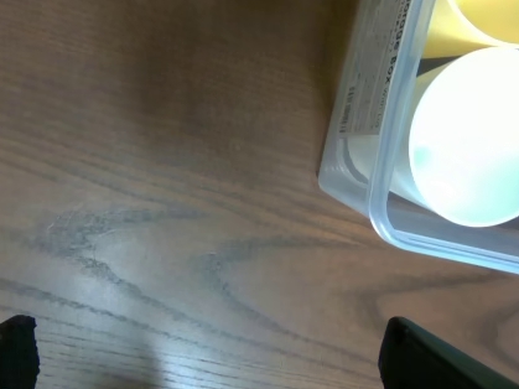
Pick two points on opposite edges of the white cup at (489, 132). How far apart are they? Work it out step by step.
Real size ≈ 7.6 cm
Edges: (486, 49), (494, 224)
Size in the image = √((494 − 486)² + (224 − 49)²) = 175 px
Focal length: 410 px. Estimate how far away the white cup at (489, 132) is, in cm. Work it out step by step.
Depth = focal length × real size ÷ size in the image = 410 × 7.6 ÷ 175 = 17.8 cm
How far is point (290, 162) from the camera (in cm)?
25.9
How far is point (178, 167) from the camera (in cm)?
25.2
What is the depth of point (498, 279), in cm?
28.7
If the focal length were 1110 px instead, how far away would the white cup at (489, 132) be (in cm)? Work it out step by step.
Depth = focal length × real size ÷ size in the image = 1110 × 7.6 ÷ 175 = 48.2 cm
